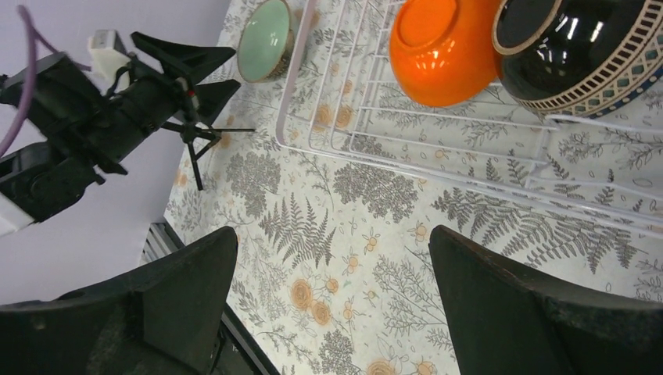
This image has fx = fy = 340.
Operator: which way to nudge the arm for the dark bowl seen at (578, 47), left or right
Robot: Right!
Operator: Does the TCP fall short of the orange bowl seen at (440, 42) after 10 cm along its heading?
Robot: yes
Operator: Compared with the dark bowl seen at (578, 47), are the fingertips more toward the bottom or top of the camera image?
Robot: The fingertips are closer to the bottom edge than the dark bowl seen at (578, 47).
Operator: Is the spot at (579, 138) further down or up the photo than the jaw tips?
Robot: The spot at (579, 138) is further up in the photo.
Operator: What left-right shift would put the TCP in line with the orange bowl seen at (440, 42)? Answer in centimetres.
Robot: Roughly 8.6 cm to the right.
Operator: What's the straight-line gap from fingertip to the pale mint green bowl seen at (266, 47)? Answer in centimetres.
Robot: It measures 44.2 cm.
